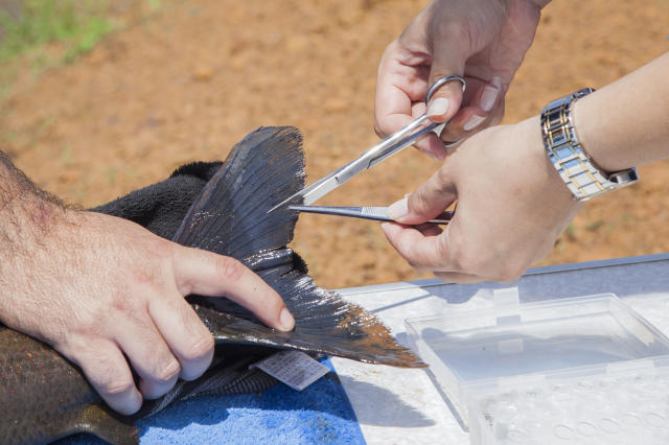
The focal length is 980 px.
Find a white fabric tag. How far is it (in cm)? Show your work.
Position in the image: (293, 368)
Opposite edges: (251, 365), (329, 371)
Size in the image = √((329 - 251)² + (371 - 365)²) = 78 px
Real size ≈ 4.9 cm
Distance = focal length · real size / size in the image = 980 · 4.9 / 78 = 61.6 cm
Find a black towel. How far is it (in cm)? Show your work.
Position in the image: (163, 198)
Opposite edges: (91, 210), (222, 164)
Size in the image = √((222 - 91)² + (210 - 164)²) = 139 px
Real size ≈ 9.5 cm
Distance = focal length · real size / size in the image = 980 · 9.5 / 139 = 67.0 cm
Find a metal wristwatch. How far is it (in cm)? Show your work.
Position in the image: (576, 154)
Opposite edges: (547, 106), (601, 193)
Size in the image = √((601 - 547)² + (193 - 106)²) = 102 px
Real size ≈ 5.7 cm
Distance = focal length · real size / size in the image = 980 · 5.7 / 102 = 54.8 cm
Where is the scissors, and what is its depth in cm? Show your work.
Position in the image: (374, 153)
Opposite edges: (268, 211), (464, 88)
Size in the image = √((464 - 268)² + (211 - 88)²) = 231 px
Real size ≈ 15.8 cm
Distance = focal length · real size / size in the image = 980 · 15.8 / 231 = 67.0 cm
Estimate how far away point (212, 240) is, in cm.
62.5
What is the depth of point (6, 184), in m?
0.605
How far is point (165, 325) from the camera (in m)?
0.559
